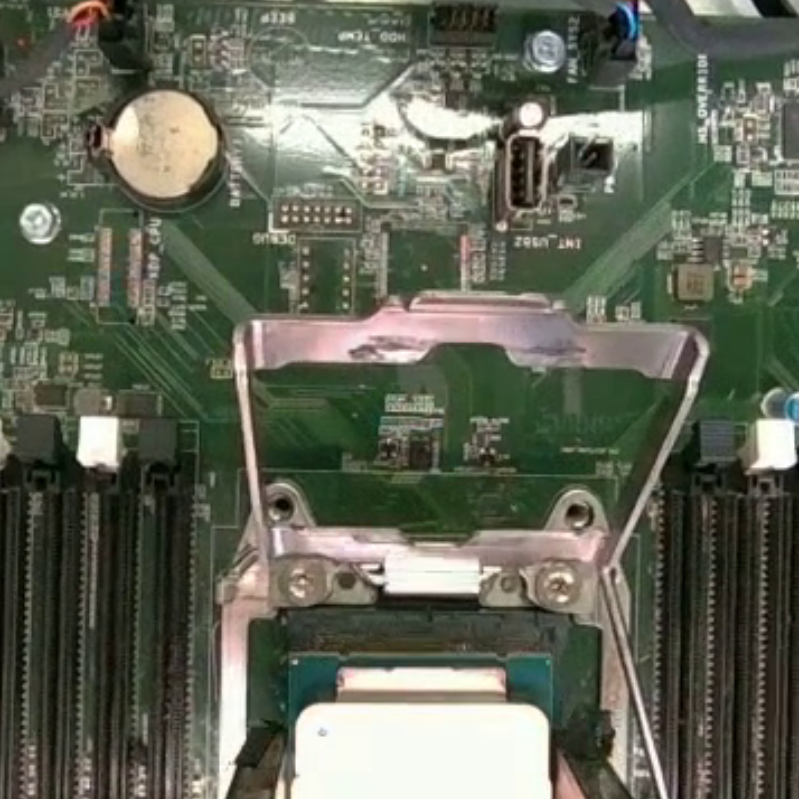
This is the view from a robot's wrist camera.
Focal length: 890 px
Which side should I shove the round coin battery at (166, 144) from, right or left, so it slides out of the frame across the more distant side edge?
left
Sliding a ruler held flat across the picture from its top edge downward, which of the thin metal lever or the round coin battery at (166, 144) does the ruler reach first?
the round coin battery
Sweeping the thin metal lever away from the round coin battery at (166, 144) means moving it which way in the image, left or right?
right
